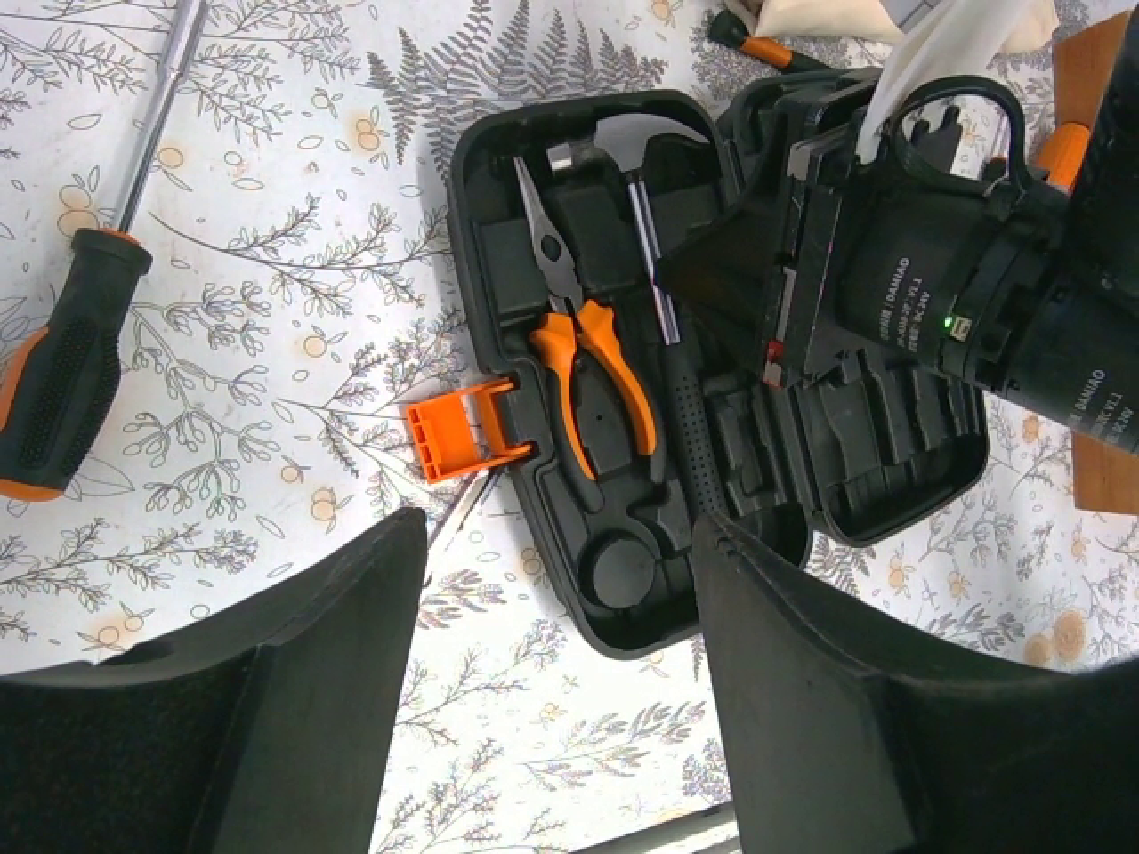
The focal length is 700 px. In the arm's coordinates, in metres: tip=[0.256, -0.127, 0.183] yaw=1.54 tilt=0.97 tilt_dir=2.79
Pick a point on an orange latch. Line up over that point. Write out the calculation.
Orange latch: at (449, 452)
Where the gripper would land: (397, 485)
Gap right in the picture: about 0.021 m
Gap up in the picture: about 0.016 m
Picture right, in the arm's axes = (cos(yaw), sin(yaw)) = (cos(1.54), sin(1.54)) = (0.031, 1.000)
Picture up, in the arm's axes = (-sin(yaw), cos(yaw)) = (-1.000, 0.031)
Move = gap right * picture right + gap up * picture up = 0.021 * (0.031, 1.000) + 0.016 * (-1.000, 0.031) = (-0.015, 0.021) m
New position = tip + move = (0.256, -0.127) + (-0.015, 0.021) = (0.241, -0.106) m
Length of the move = sqrt((-0.015)^2 + 0.021^2) = 0.026 m
Lined up before moving (within 0.02 m)? 0.026 >= 0.02, so no
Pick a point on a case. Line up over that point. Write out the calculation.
Case: at (856, 454)
Where the gripper would land: (397, 485)
Gap right in the picture: about 0.259 m
Gap up in the picture: about 0.016 m
Picture right, in the arm's axes = (cos(yaw), sin(yaw)) = (cos(1.54), sin(1.54)) = (0.031, 1.000)
Picture up, in the arm's axes = (-sin(yaw), cos(yaw)) = (-1.000, 0.031)
Move = gap right * picture right + gap up * picture up = 0.259 * (0.031, 1.000) + 0.016 * (-1.000, 0.031) = (-0.008, 0.259) m
New position = tip + move = (0.256, -0.127) + (-0.008, 0.259) = (0.248, 0.132) m
Length of the move = sqrt((-0.008)^2 + 0.259^2) = 0.259 m
Lined up before moving (within 0.02 m)? 0.259 >= 0.02, so no
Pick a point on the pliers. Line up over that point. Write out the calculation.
Pliers: at (579, 319)
Where the gripper would land: (397, 485)
Gap right in the picture: about 0.075 m
Gap up in the picture: about 0.076 m
Picture right, in the arm's axes = (cos(yaw), sin(yaw)) = (cos(1.54), sin(1.54)) = (0.031, 1.000)
Picture up, in the arm's axes = (-sin(yaw), cos(yaw)) = (-1.000, 0.031)
Move = gap right * picture right + gap up * picture up = 0.075 * (0.031, 1.000) + 0.076 * (-1.000, 0.031) = (-0.074, 0.077) m
New position = tip + move = (0.256, -0.127) + (-0.074, 0.077) = (0.182, -0.050) m
Length of the move = sqrt((-0.074)^2 + 0.077^2) = 0.107 m
Lined up before moving (within 0.02 m)? 0.107 >= 0.02, so no
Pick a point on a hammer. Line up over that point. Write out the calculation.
Hammer: at (623, 134)
Where the gripper would land: (397, 485)
Gap right in the picture: about 0.091 m
Gap up in the picture: about 0.160 m
Picture right, in the arm's axes = (cos(yaw), sin(yaw)) = (cos(1.54), sin(1.54)) = (0.031, 1.000)
Picture up, in the arm's axes = (-sin(yaw), cos(yaw)) = (-1.000, 0.031)
Move = gap right * picture right + gap up * picture up = 0.091 * (0.031, 1.000) + 0.160 * (-1.000, 0.031) = (-0.157, 0.096) m
New position = tip + move = (0.256, -0.127) + (-0.157, 0.096) = (0.099, -0.031) m
Length of the move = sqrt((-0.157)^2 + 0.096^2) = 0.184 m
Lined up before moving (within 0.02 m)? 0.184 >= 0.02, so no
